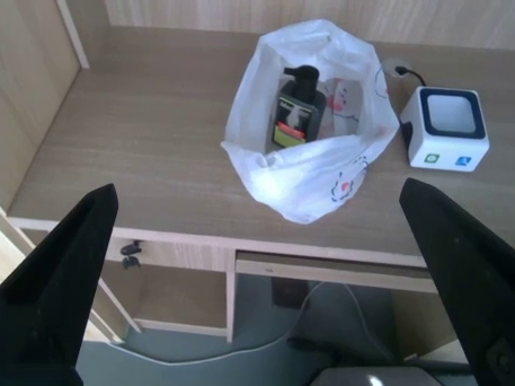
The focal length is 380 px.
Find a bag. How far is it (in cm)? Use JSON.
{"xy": [313, 124], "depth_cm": 52.0}
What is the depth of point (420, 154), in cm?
53.8
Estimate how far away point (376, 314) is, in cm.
113.2
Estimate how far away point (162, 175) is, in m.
0.548
